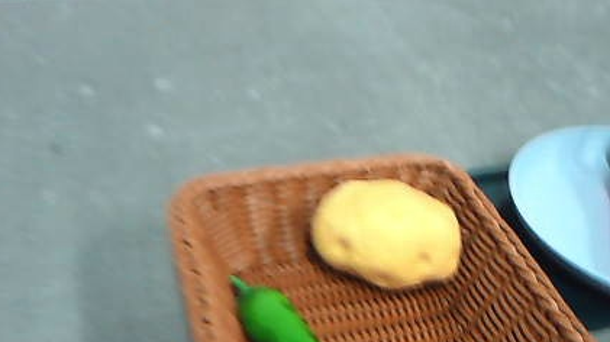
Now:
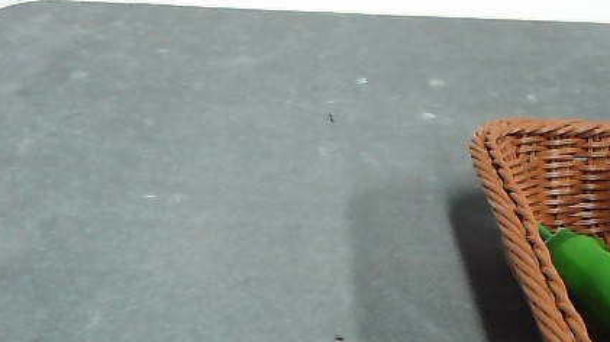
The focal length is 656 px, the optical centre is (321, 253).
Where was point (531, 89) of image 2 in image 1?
[253, 81]
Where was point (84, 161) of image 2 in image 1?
out of view
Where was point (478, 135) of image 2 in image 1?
[174, 203]
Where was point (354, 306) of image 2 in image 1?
out of view
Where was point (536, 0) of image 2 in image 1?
out of view
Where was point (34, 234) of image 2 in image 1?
out of view
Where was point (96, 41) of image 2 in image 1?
out of view
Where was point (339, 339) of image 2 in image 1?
out of view
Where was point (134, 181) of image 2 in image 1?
out of view
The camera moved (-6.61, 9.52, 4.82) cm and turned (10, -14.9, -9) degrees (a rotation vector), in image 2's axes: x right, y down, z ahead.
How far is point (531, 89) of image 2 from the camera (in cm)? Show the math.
Same point in image 1: (253, 81)
Lens distortion: small
Corrected for the turn = (253, 81) rotated by (-10, 14.9, 9) degrees = (442, 203)
Disparity in y = 203 - 89 = 114 px
Pixels from centre = 203 - 253 = -50 px
Depth = (focal length * move down - pixels from centre * move ahead) / disparity = (656 * 9.52 - (-50) * 4.82) / 114 = (6245.12 - (-241)) / 114 = 6486.12 / 114 = 56.9 cm
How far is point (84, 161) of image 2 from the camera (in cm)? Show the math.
Same point in image 1: out of view, so can't triangulate
Estimated depth ~ 42.9 cm
